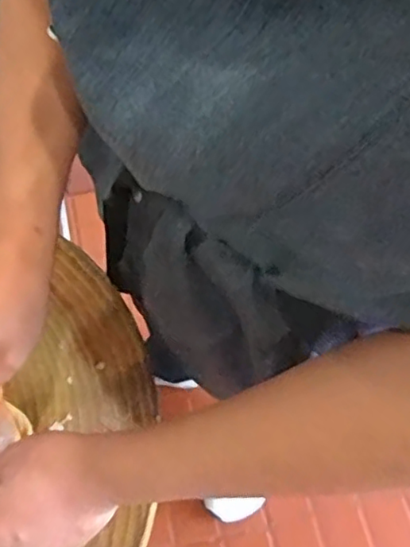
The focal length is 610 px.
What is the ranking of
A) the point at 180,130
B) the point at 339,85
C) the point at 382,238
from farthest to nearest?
the point at 180,130, the point at 382,238, the point at 339,85

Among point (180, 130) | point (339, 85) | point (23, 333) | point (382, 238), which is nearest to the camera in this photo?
point (339, 85)

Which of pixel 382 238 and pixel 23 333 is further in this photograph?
pixel 23 333

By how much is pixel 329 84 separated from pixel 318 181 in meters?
0.04

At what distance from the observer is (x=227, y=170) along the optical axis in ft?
0.80

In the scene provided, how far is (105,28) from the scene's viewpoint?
26.9 cm

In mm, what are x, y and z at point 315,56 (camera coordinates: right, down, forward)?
(39, -78, 214)

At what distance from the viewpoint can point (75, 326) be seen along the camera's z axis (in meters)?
0.57

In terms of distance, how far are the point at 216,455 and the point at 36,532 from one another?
0.480ft

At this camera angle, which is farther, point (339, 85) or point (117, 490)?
point (117, 490)

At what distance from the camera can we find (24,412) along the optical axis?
52.8 centimetres

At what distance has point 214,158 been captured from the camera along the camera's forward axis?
0.24 meters

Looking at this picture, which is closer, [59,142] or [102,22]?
[102,22]

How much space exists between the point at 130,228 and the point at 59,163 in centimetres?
14.2

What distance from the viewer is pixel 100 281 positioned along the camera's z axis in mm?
589

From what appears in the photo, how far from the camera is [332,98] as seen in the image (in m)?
0.20

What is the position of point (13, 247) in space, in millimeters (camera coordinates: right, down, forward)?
(-131, -19, 405)

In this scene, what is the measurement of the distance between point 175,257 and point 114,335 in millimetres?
160

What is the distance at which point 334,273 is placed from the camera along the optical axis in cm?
28.4

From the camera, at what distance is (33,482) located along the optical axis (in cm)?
42.5

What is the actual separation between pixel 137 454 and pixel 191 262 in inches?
5.18

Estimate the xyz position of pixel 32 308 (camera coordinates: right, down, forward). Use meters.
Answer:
(-0.117, 0.022, 0.403)

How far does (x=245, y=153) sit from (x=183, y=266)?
21.1cm
